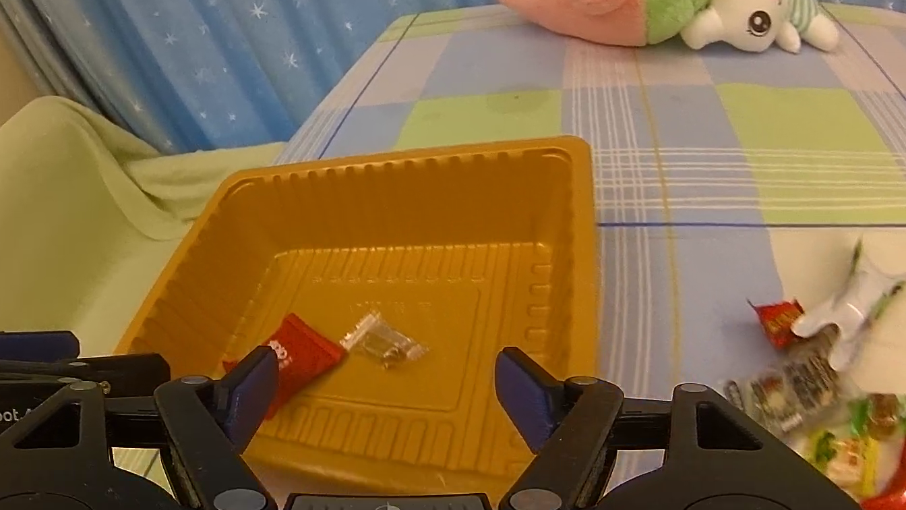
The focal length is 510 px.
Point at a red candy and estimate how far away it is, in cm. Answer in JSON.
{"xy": [307, 354], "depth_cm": 29.7}
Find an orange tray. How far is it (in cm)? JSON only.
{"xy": [472, 247], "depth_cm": 34.1}
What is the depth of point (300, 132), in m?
0.537
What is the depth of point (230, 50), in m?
0.989
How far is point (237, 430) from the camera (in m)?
0.096
